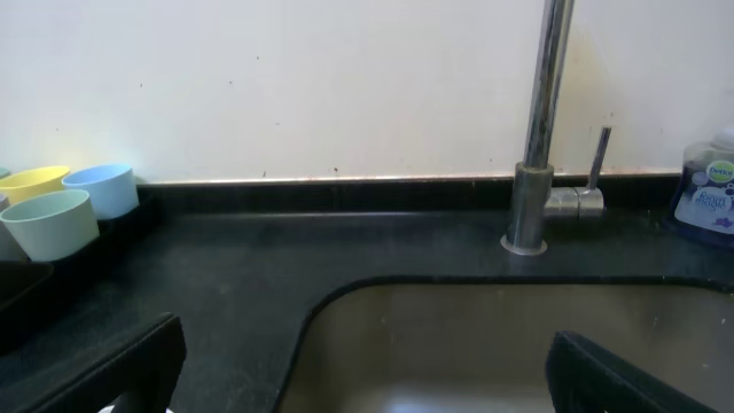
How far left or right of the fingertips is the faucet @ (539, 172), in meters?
0.169 to the right

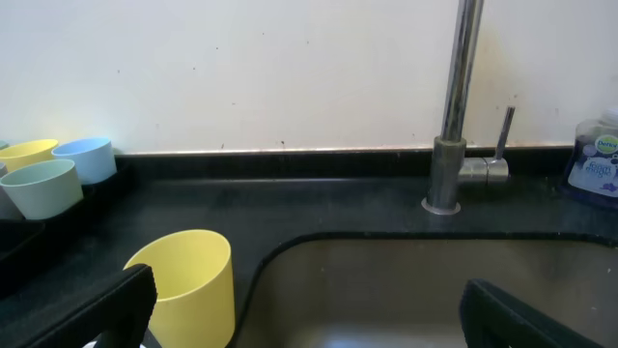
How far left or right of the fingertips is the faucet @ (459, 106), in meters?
0.171 to the right

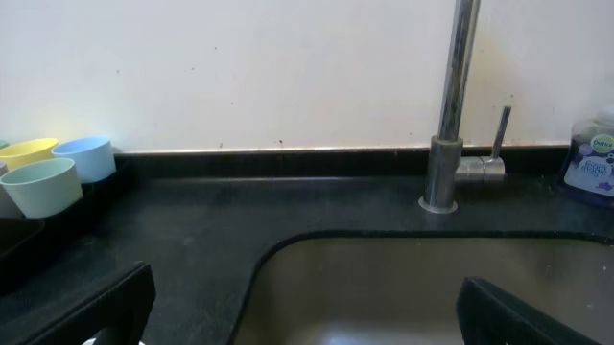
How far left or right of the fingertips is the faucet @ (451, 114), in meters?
0.167 to the right

